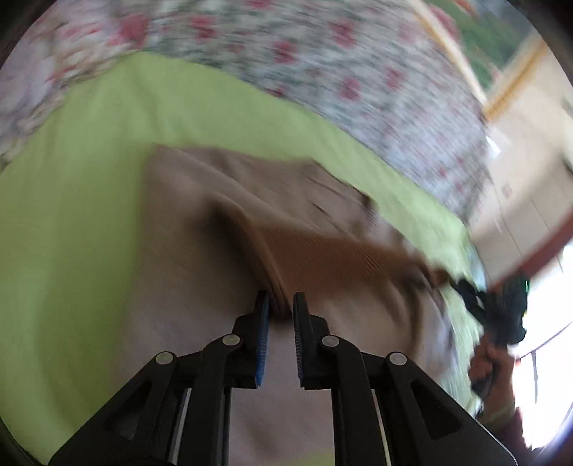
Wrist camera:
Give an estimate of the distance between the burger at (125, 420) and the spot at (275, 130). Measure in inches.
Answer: Not in the image.
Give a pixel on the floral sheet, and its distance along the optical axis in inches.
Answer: (322, 71), 12 inches
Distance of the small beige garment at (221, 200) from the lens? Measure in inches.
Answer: Approximately 8 inches.
